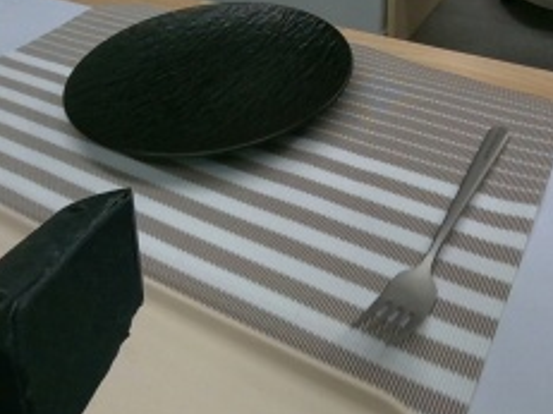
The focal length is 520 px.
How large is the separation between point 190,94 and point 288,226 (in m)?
0.15

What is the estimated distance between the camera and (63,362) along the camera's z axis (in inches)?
2.82

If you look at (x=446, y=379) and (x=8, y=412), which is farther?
(x=446, y=379)

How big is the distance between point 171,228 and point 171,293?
2.14 inches

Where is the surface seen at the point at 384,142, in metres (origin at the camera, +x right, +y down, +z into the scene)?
(0.070, -0.042, 0.334)

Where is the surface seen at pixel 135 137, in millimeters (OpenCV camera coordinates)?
(-89, -45, 336)

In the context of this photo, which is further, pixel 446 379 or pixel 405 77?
pixel 405 77

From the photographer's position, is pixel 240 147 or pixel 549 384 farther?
pixel 240 147

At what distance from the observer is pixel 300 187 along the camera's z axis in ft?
1.02

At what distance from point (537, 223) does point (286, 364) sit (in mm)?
156

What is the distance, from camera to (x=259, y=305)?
25.7 centimetres

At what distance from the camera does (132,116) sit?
1.189 feet

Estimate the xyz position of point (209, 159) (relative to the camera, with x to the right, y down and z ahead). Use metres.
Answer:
(-0.043, -0.031, 0.339)

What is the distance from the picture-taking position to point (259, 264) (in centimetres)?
27.4

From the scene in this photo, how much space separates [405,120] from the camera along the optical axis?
0.35m

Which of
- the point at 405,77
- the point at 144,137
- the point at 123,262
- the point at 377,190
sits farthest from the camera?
the point at 405,77

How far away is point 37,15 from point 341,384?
19.10 inches

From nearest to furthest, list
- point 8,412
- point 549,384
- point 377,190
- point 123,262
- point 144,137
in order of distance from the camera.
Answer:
point 8,412 → point 123,262 → point 549,384 → point 377,190 → point 144,137

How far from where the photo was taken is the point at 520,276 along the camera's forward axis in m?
0.25

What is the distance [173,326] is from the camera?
0.25m

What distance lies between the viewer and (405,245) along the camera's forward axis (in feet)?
0.90

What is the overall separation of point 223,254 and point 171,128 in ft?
0.36

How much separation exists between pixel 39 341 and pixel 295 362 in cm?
17.0
